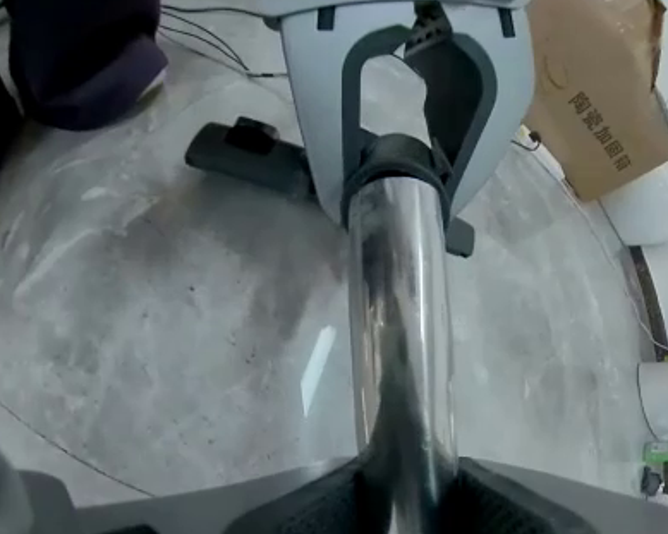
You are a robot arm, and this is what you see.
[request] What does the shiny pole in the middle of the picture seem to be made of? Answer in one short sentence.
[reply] It seems to be made of polished metal.
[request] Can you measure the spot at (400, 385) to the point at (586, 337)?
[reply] Approximately 59.0 cm.
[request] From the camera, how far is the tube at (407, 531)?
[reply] Roughly 5.2 cm from the viewpoint.
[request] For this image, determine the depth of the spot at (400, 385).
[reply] 7.1 cm or so.
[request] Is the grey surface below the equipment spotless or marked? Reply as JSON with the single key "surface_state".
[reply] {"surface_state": "marked"}
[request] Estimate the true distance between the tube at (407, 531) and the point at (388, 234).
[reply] It's about 10.3 cm.
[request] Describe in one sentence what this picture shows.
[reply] A shiny pole runs up the middle to a pale grey and black piece of equipment above a smudged grey surface, with a brown box with printed characters at the upper right and thin dark cables at the upper left.
